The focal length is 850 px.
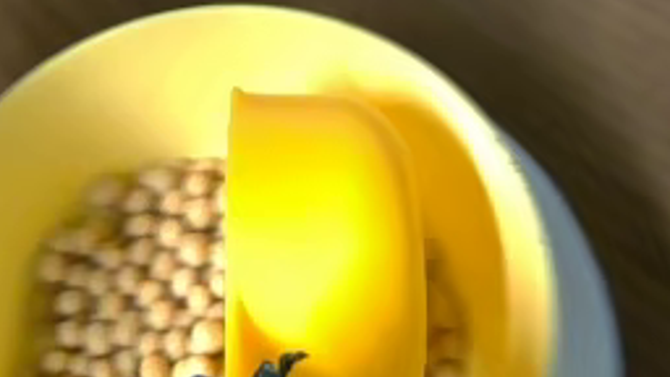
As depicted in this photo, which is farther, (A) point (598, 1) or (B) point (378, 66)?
(A) point (598, 1)

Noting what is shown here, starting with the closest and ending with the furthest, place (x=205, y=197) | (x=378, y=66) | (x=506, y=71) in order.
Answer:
(x=378, y=66)
(x=205, y=197)
(x=506, y=71)

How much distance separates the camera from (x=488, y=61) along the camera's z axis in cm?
25.8

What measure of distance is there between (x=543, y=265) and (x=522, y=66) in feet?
0.41

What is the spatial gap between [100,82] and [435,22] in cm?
12.3

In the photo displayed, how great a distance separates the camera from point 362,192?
0.13 m

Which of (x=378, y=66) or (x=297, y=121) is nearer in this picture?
(x=297, y=121)

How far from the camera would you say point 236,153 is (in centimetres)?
12.7

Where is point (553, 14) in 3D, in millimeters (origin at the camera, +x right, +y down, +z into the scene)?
(64, -52, 263)

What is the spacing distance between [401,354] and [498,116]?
137 millimetres

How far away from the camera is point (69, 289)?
0.19m

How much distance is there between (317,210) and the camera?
12.3cm

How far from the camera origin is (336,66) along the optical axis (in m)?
0.17

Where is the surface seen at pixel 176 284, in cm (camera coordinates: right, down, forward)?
(-3.5, 2.1, 18.3)

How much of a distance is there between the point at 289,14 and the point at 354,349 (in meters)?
0.07

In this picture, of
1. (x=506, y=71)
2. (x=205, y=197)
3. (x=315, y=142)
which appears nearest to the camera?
(x=315, y=142)

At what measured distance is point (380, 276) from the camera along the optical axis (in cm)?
12.4

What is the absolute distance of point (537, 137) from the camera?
0.25 m

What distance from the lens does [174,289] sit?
18.4 centimetres

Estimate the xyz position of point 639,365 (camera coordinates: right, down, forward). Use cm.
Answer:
(7.4, 4.3, 22.2)

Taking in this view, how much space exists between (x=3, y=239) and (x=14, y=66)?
0.366ft

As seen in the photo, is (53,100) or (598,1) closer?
(53,100)
